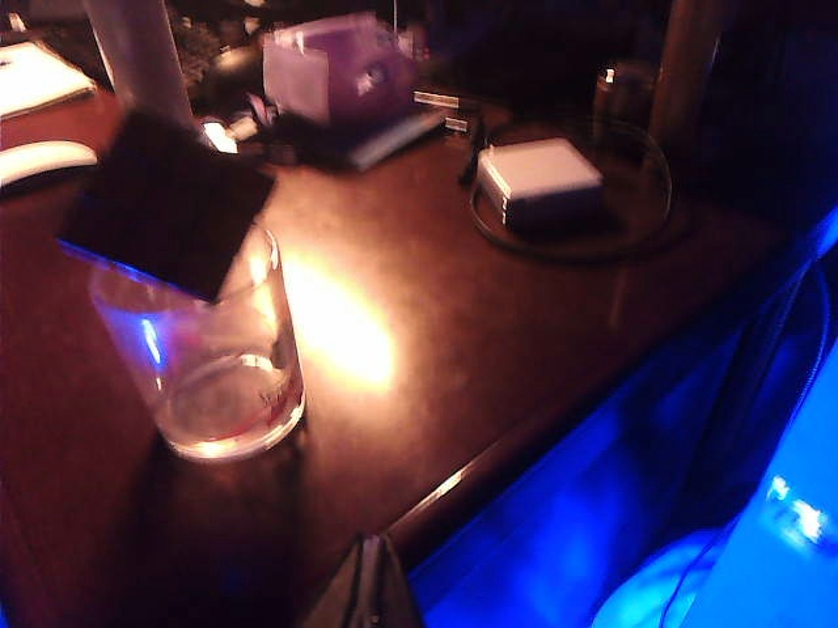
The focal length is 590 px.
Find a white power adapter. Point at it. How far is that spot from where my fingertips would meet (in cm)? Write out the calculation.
Where the fingertips would meet: at (370, 543), depth: about 9.6 cm
White power adapter: at (540, 183), depth: about 44.8 cm
Ahead = object depth - fingertip depth = 44.8 - 9.6 = 35.2 cm
Right of the fingertips: about 9.4 cm
Down from the fingertips: about -13.4 cm
Straight-line distance = sqrt(ahead^2 + right^2 + down^2) = sqrt(35.2^2 + 9.4^2 + (-13.4)^2) = 38.8 cm
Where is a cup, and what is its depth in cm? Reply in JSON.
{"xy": [214, 366], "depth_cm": 25.3}
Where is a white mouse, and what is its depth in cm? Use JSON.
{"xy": [28, 164], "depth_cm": 53.5}
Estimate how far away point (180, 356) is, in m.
0.245
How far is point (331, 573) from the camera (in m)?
0.241
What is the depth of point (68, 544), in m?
0.254
